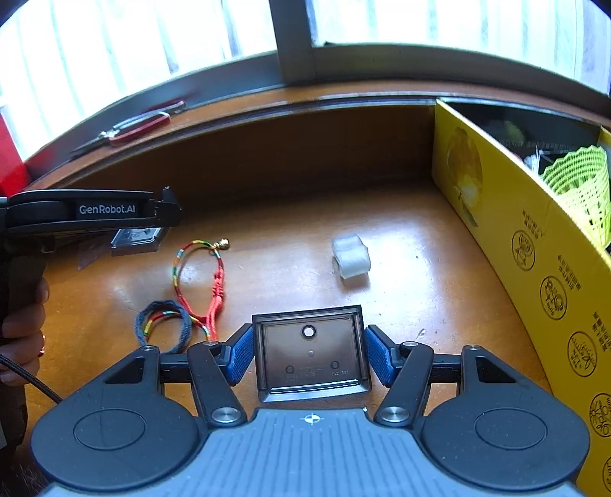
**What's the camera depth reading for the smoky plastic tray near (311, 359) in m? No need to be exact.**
0.13

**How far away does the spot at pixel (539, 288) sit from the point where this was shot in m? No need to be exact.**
0.14

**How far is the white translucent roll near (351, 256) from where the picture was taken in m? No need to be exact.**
0.21

